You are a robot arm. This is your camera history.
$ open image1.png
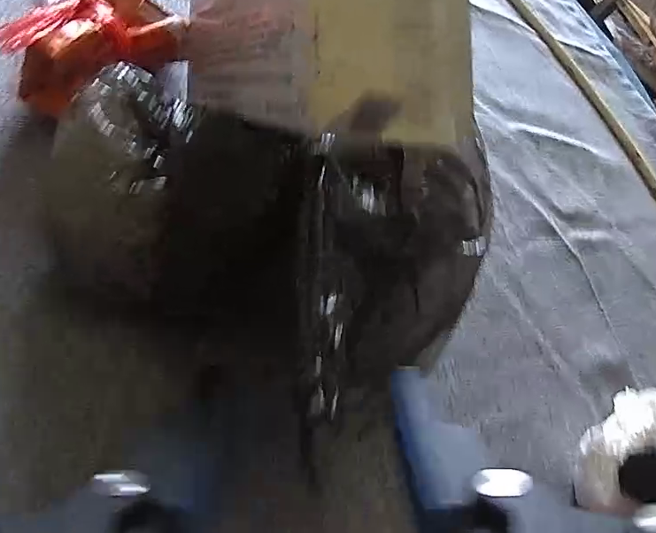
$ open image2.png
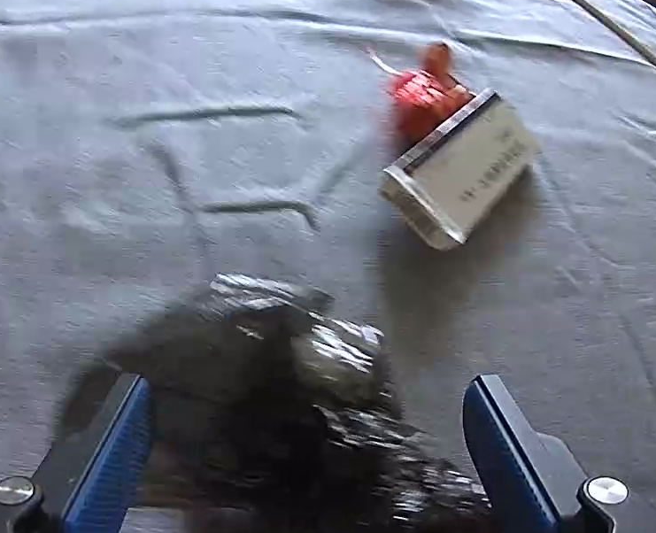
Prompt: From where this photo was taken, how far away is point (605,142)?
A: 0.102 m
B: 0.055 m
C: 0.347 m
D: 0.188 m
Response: C

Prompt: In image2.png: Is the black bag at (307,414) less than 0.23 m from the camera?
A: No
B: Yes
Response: B

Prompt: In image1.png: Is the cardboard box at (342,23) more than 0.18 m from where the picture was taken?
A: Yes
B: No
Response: B

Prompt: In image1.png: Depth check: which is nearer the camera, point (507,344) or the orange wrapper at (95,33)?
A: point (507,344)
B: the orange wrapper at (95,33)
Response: B

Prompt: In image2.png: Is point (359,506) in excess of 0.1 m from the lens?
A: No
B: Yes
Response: B

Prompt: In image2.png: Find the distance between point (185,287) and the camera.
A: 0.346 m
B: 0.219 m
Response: B

